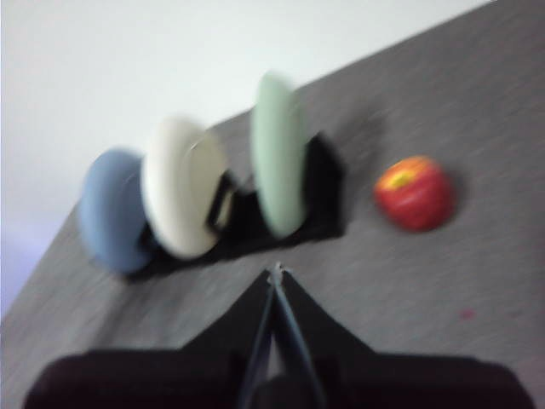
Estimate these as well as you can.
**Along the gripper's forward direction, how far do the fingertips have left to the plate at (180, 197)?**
32.5 centimetres

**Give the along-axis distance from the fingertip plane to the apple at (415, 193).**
23.6 centimetres

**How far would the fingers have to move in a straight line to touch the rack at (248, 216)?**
44.6 centimetres

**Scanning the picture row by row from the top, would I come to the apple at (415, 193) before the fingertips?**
yep

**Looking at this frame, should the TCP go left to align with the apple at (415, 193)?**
nope

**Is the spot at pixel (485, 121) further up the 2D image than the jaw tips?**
yep

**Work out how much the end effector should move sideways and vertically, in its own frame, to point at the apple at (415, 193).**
right by 13.3 centimetres / down by 5.4 centimetres

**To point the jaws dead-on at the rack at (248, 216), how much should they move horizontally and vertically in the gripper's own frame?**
left by 4.6 centimetres / down by 15.5 centimetres

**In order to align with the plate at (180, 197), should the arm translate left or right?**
left

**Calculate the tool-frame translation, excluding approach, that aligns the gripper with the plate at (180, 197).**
left by 11.9 centimetres / down by 9.1 centimetres

